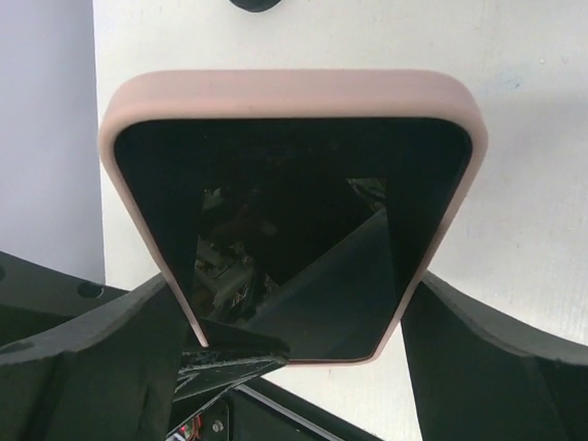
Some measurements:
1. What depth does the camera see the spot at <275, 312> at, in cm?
Approx. 14.3 cm.
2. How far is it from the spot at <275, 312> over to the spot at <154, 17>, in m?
Approx. 0.506 m.
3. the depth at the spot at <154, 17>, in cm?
Approx. 51.8 cm.
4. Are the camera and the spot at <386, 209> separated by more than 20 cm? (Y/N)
N.
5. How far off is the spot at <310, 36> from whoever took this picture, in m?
Approx. 0.362 m.
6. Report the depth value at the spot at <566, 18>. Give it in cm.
Approx. 23.9 cm.
